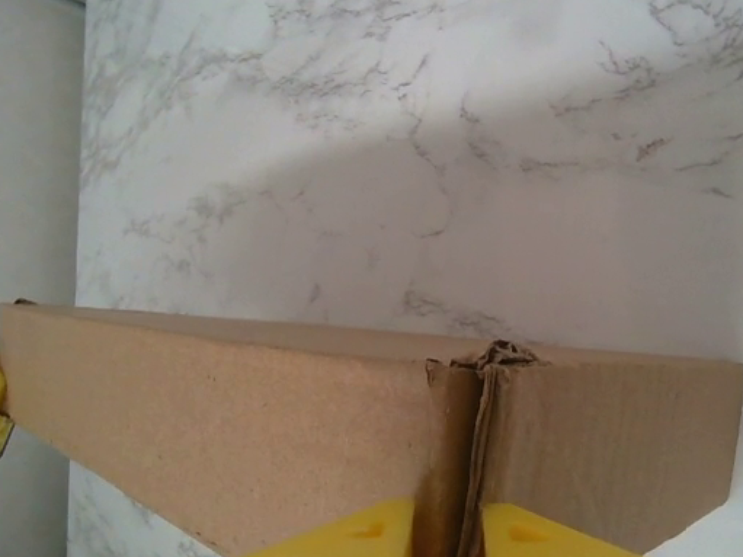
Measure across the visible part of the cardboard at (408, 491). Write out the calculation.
Real size ≈ 20.6 cm
Opposite edges: (80, 463), (700, 517)
Size in the image = √((700 − 80)² + (517 − 463)²) = 622 px
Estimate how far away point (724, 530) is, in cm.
20.6
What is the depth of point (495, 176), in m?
0.282
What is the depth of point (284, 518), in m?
0.116
